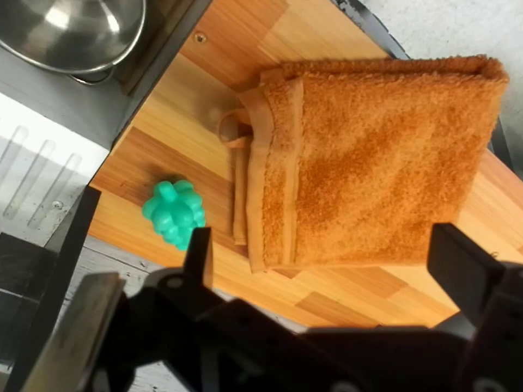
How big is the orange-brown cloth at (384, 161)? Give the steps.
Actual span ≈ 16.2 cm
Edge pixels: (248, 168), (480, 157)
Span in the image = √((480 − 248)² + (168 − 157)²) = 232 px
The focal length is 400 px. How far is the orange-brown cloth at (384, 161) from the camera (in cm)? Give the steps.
Depth = focal length × actual span ÷ span in the image = 400 × 16.2 ÷ 232 = 27.9 cm
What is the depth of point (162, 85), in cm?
25.2
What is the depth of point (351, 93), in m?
0.244
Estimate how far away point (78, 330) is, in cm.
9.0
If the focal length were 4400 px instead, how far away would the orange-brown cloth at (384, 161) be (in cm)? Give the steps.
Depth = focal length × actual span ÷ span in the image = 4400 × 16.2 ÷ 232 = 307.2 cm
